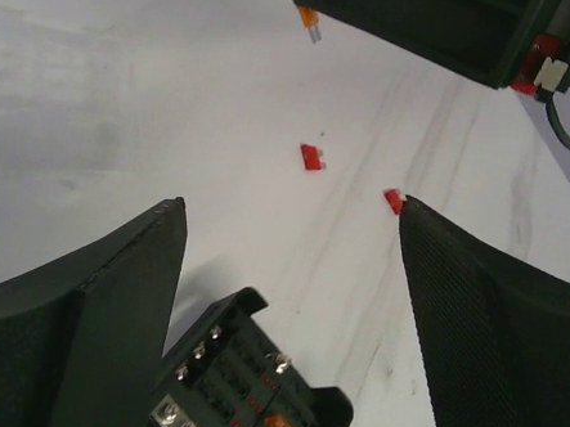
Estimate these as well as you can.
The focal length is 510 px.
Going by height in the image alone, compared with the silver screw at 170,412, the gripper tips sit higher.
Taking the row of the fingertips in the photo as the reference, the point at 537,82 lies above it.
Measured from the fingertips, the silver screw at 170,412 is 11 centimeters away.
